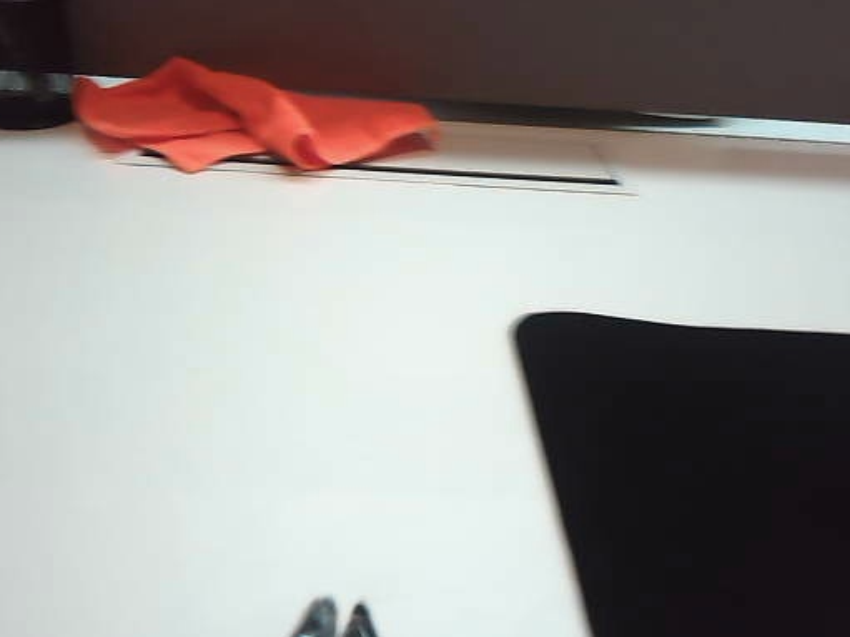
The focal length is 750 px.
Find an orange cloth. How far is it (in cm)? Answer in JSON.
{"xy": [197, 115], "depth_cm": 62.2}
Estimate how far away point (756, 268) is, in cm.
49.2
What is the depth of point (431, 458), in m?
0.320
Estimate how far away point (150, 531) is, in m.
0.278
